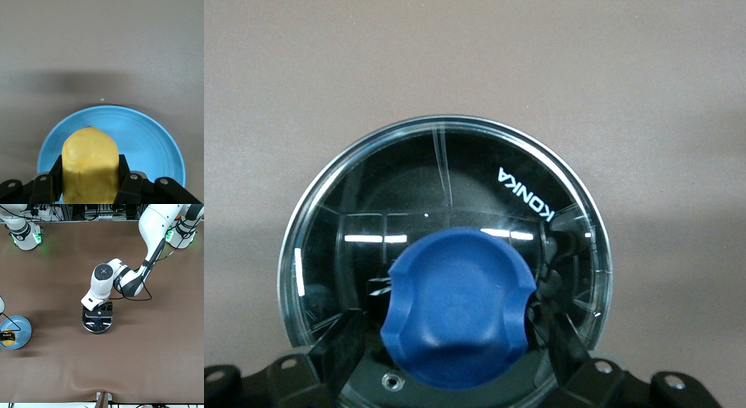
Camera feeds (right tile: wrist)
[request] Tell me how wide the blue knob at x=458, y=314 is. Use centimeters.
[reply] Approximately 5.2 cm.
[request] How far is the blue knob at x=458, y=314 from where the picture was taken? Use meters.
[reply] That's 0.125 m.
